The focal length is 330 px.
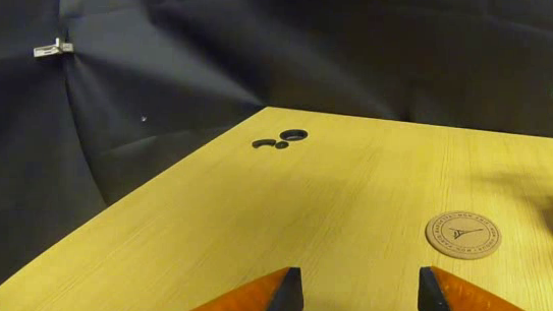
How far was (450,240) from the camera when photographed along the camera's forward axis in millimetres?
325

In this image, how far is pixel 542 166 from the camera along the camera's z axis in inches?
16.75

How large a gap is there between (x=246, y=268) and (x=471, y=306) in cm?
26.5

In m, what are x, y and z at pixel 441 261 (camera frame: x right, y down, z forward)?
(0.167, 0.135, 0.301)

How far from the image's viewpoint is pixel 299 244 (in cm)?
36.2

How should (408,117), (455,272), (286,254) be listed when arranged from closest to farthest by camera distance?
1. (455,272)
2. (286,254)
3. (408,117)

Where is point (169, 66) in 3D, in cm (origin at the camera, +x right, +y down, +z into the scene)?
(-26.0, -22.3, 71.1)

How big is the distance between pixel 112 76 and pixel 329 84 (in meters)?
0.499

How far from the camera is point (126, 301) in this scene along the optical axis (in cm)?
28.7

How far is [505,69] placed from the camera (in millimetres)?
462

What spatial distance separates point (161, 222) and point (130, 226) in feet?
0.151

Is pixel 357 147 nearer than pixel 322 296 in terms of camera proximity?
No

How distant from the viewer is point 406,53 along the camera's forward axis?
0.537 meters

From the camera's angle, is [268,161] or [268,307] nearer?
[268,307]

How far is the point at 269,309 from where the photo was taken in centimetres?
12.1

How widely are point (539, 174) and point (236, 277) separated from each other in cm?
48.9

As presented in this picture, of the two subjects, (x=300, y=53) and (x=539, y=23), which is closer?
(x=539, y=23)

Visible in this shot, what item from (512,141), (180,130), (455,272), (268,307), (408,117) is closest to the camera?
(268,307)

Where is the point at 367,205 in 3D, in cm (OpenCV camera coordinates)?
(11.8, 7.8, 41.7)

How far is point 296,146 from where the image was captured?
0.602 meters

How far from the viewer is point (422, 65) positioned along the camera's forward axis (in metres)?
0.539

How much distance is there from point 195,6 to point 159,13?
96 mm

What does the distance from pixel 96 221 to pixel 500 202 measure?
572mm
